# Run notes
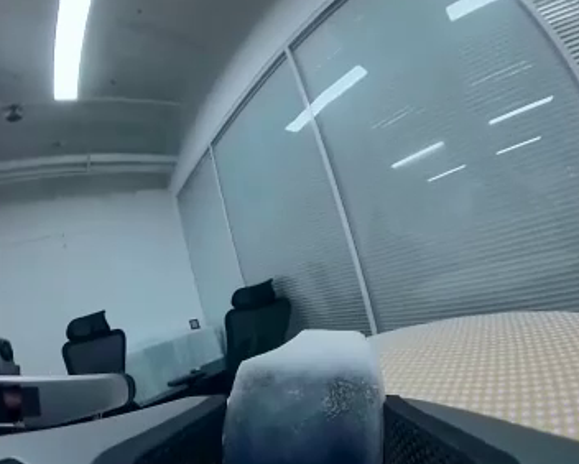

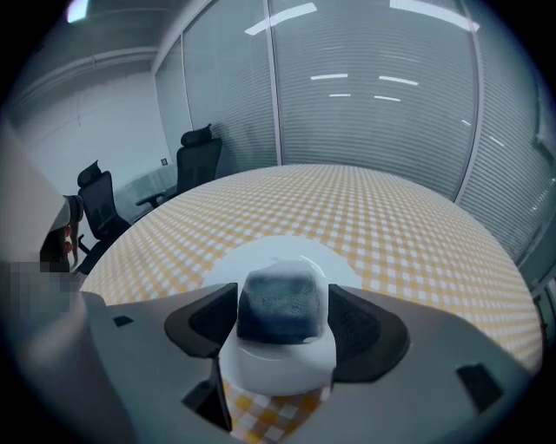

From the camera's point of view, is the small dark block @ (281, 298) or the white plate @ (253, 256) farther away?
white plate
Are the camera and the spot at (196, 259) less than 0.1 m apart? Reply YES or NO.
NO
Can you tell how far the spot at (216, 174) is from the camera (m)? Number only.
1.26
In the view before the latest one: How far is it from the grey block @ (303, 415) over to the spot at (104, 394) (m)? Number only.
0.14
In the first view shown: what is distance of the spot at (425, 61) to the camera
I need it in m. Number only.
0.85
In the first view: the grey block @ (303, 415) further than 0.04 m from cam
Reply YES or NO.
YES
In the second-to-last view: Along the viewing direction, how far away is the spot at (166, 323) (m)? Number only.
2.45
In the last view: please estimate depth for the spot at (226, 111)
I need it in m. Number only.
0.80
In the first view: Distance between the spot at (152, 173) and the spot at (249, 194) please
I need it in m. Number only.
1.95
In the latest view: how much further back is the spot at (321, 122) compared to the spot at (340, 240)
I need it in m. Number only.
0.41
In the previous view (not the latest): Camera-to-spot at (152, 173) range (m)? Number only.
2.98
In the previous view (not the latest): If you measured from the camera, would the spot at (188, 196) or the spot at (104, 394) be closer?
spot at (104, 394)
